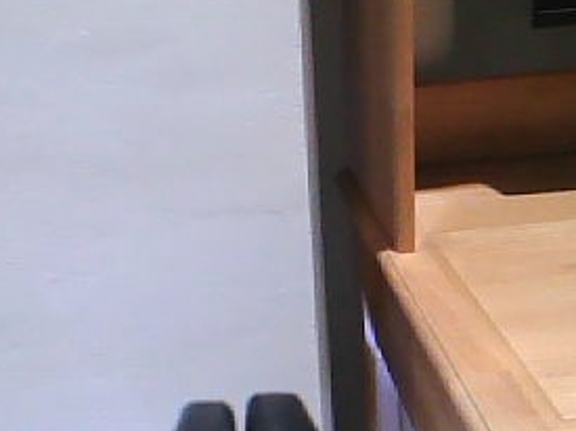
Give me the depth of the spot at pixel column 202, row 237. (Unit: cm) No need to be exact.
about 80 cm

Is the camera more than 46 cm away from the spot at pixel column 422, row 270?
yep

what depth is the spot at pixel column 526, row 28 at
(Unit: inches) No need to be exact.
about 41 in

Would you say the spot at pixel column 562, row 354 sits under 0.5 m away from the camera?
nope

